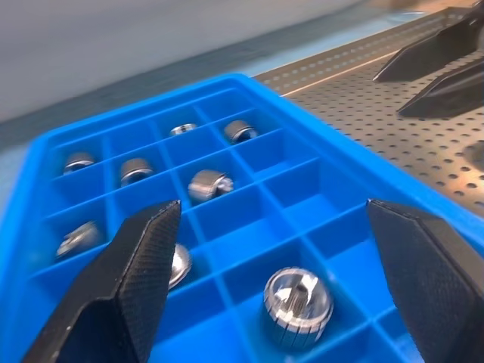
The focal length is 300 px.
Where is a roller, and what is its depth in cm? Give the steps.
Position in the image: (296, 302)
Edge pixels: (265, 308), (333, 308)
Apparent size = 333 − 265 = 68 px
Actual size ≈ 3.4 cm
Distance from the camera = focal length × actual size ÷ apparent size = 300 × 3.4 ÷ 68 = 15.0 cm
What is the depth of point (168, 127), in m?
0.331
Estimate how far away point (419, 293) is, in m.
0.072
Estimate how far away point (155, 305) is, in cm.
7.6
